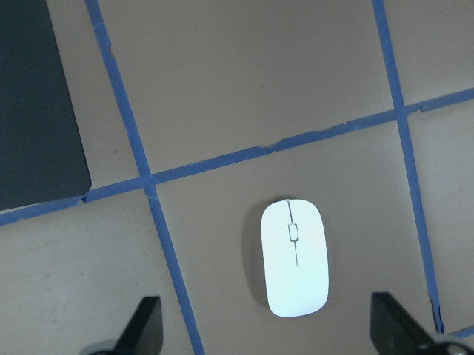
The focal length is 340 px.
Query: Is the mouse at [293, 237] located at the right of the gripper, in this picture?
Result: Yep
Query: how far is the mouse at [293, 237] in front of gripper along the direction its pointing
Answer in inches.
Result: Around 5.6 inches
